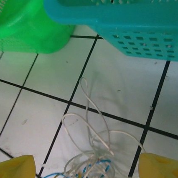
**How much left-right adjustment before the fingers are lined up with the teal basket @ (149, 21)? [m] Reply in plain English.**
0.032 meters right.

**Along the approach axis only, how far from the fingertips to the teal basket @ (149, 21)? [m] Reply in plain English.**
The teal basket @ (149, 21) is 0.025 meters ahead.

